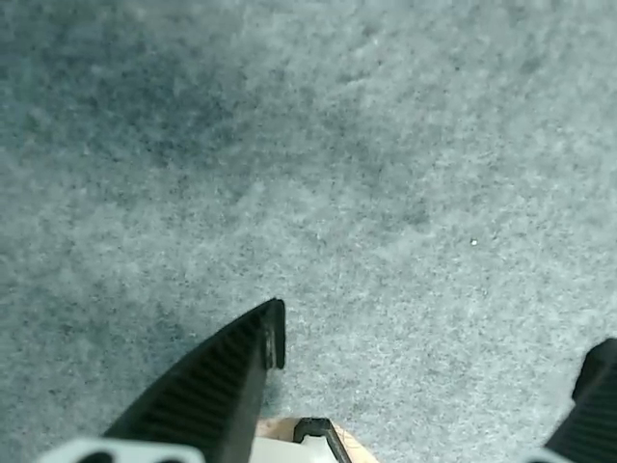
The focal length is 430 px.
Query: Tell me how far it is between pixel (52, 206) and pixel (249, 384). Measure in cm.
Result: 12.3 centimetres
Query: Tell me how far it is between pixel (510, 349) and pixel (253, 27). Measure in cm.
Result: 17.2 centimetres
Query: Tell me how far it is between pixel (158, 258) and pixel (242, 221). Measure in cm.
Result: 3.8 centimetres
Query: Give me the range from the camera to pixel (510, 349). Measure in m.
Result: That's 0.197 metres.
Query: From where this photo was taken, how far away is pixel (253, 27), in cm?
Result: I'd say 15.4 centimetres.
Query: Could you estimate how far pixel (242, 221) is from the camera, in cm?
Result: 17.6 centimetres, roughly.
